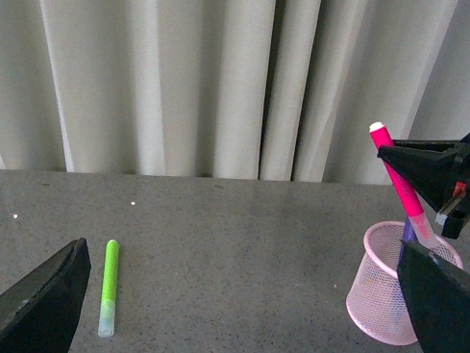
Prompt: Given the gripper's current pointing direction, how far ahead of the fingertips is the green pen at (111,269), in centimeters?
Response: 26.1 cm along the approach axis.

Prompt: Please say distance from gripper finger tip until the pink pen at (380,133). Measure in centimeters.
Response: 25.8 cm, roughly.

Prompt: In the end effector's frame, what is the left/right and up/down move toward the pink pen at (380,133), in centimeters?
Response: You'd move 13.5 cm right and 5.8 cm down.

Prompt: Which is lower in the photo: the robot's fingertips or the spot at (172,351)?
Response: The spot at (172,351) is lower in the photo.

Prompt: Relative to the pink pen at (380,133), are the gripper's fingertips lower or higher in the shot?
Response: In the shot, the gripper's fingertips appear lower than the pink pen at (380,133).

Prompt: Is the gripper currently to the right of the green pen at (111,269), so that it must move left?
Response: Yes.

